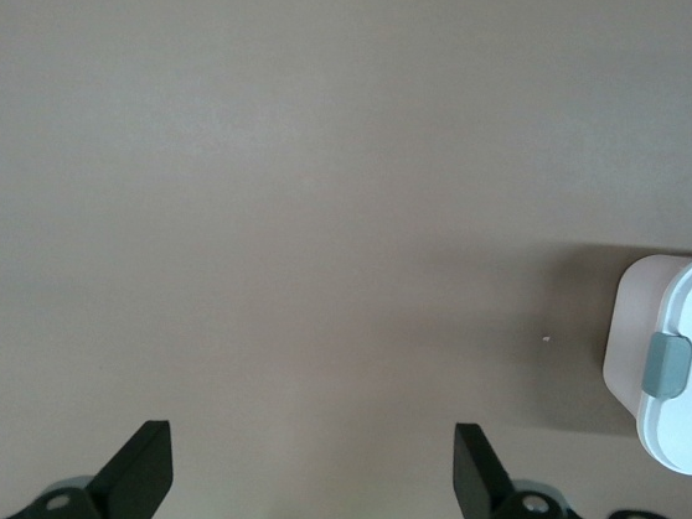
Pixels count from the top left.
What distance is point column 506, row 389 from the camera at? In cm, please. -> about 64.1cm
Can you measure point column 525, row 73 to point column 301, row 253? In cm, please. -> about 35.0cm
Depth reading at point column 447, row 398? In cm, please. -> about 64.5cm
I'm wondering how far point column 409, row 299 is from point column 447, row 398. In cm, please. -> about 14.7cm
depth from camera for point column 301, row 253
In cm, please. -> about 61.9cm
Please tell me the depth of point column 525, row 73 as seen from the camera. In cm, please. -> about 58.0cm
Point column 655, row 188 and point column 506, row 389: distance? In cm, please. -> about 31.6cm
